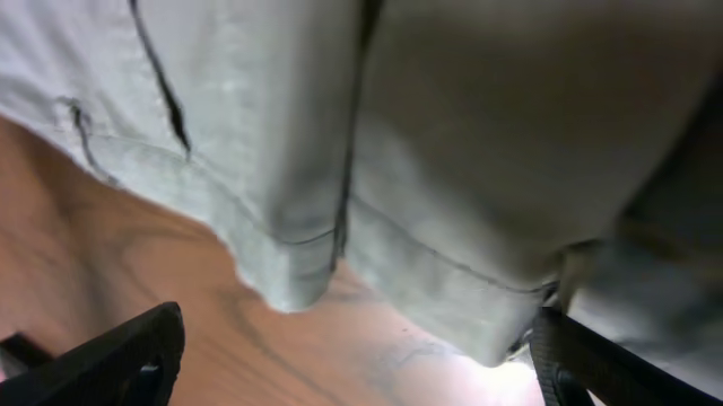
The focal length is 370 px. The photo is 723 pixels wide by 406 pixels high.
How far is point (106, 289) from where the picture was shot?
0.285 m

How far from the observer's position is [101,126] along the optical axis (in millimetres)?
162

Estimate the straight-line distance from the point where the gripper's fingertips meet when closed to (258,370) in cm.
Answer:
15.5

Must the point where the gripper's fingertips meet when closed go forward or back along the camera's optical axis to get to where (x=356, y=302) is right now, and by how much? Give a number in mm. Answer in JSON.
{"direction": "forward", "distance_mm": 76}

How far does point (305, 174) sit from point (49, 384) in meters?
0.071

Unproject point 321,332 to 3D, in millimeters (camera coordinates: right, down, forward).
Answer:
(-19, 67, 187)

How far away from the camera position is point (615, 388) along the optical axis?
6.8 centimetres

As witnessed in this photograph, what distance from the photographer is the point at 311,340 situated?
19.2cm

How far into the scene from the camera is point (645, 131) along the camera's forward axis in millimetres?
73

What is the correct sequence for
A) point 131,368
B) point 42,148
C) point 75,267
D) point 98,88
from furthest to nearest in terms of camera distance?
point 75,267, point 42,148, point 98,88, point 131,368

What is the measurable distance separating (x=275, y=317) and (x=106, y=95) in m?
0.132

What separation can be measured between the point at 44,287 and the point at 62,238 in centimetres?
8.7

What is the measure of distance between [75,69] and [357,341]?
17.0 cm

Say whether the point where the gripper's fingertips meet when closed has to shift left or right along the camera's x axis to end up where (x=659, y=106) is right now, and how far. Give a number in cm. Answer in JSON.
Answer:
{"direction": "right", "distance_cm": 5.9}

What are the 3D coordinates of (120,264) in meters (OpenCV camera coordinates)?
(-0.173, 0.046, 0.264)

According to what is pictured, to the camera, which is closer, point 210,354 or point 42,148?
point 210,354

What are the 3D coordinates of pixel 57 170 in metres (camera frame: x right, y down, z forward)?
(-0.225, -0.023, 0.272)

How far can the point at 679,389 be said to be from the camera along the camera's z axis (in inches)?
2.37

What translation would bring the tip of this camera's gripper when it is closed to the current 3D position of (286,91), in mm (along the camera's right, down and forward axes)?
(-18, -63, 0)

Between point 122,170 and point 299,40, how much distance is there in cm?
13.2

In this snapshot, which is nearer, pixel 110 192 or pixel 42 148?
pixel 110 192

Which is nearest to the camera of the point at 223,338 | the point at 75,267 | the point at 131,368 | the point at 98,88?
the point at 131,368

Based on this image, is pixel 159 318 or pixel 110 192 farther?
pixel 110 192

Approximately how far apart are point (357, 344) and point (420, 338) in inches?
1.35

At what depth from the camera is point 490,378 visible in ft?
0.489

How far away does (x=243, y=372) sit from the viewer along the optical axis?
8.99 inches

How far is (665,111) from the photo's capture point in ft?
0.234
